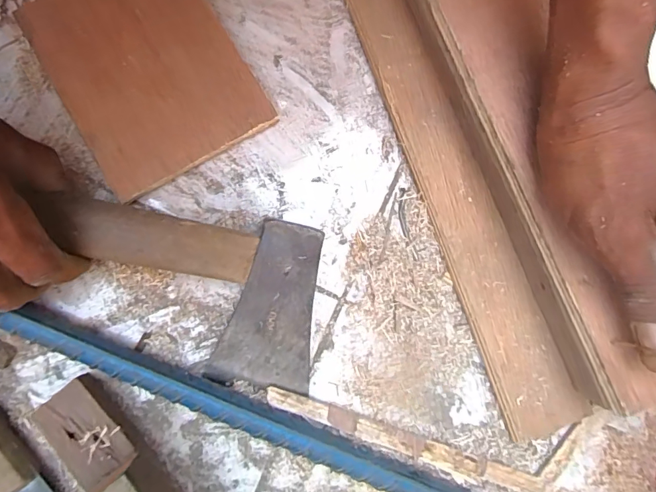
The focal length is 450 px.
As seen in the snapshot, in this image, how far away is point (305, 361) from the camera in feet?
0.926

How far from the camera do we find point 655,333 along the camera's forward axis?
0.227m

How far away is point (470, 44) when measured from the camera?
261mm

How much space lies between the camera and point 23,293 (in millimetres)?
230

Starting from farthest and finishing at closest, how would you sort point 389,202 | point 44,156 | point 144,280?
1. point 389,202
2. point 144,280
3. point 44,156

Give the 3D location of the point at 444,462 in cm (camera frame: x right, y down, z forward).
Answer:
(6.9, 13.0, 28.9)

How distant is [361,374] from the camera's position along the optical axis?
293 mm

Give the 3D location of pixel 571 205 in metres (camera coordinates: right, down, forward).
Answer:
(0.115, -0.020, 0.226)

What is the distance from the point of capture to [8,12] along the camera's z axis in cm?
28.4

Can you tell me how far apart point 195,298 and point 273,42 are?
188mm

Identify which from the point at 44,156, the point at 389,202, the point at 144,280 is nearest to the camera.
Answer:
the point at 44,156

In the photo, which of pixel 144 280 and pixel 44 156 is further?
pixel 144 280

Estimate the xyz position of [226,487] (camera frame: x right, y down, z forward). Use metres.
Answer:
(-0.063, 0.147, 0.278)

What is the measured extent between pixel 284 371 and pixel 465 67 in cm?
21.2

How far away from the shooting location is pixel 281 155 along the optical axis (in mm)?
303

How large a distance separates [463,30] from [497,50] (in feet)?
0.075

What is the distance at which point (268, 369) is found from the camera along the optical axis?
280 mm

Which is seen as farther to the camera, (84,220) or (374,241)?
(374,241)

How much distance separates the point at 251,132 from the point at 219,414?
0.584ft

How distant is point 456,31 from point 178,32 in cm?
18.1

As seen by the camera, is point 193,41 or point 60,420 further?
point 193,41

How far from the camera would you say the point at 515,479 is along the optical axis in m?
0.295

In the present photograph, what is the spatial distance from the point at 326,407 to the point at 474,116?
198 millimetres
